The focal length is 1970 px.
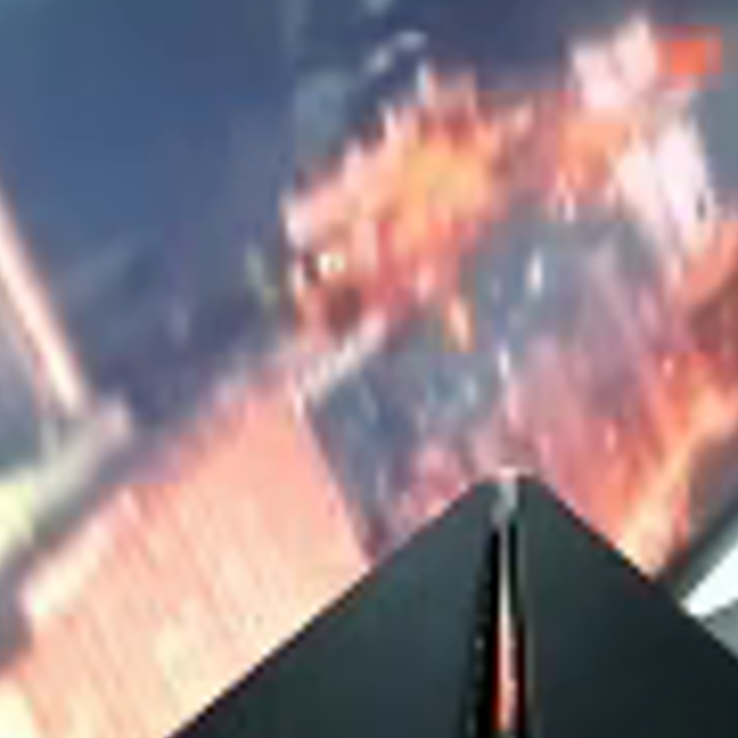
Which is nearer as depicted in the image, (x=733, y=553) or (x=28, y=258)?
(x=28, y=258)

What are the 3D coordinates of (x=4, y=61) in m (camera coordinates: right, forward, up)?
(-0.068, 0.370, 0.058)

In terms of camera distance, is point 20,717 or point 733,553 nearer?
point 20,717

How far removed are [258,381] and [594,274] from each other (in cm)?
11.8

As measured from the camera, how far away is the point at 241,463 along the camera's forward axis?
41.2 centimetres

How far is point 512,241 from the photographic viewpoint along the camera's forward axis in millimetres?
474

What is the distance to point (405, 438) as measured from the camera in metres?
0.45

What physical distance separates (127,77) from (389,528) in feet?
0.39

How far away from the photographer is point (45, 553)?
1.234 ft

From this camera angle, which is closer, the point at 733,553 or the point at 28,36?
the point at 28,36

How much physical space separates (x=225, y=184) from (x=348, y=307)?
4.4cm

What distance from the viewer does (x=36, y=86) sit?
0.38 meters

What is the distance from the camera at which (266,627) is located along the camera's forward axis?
417 mm

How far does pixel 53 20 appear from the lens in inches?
14.90

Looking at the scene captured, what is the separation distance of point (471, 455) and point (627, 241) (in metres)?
0.08

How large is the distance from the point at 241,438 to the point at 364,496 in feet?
0.13

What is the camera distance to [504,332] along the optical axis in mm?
472

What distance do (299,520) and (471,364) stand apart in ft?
0.21

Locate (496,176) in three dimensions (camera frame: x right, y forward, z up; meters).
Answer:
(0.030, 0.471, 0.046)

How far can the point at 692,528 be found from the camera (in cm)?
52.9

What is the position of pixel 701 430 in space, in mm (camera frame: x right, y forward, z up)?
(90, 532, -17)
